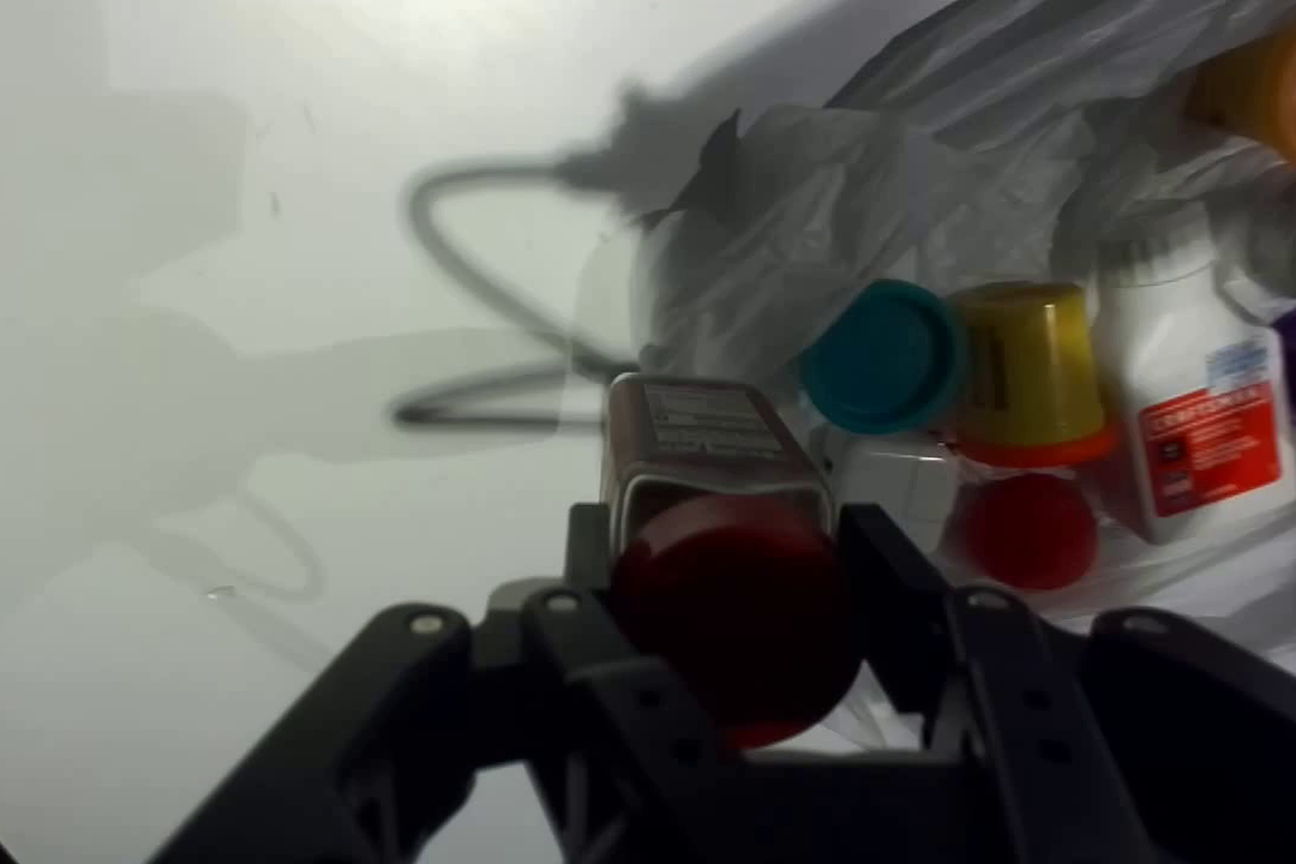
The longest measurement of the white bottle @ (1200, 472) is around 12 cm.
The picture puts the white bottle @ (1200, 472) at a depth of 31 cm.
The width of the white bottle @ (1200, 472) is 6 cm.
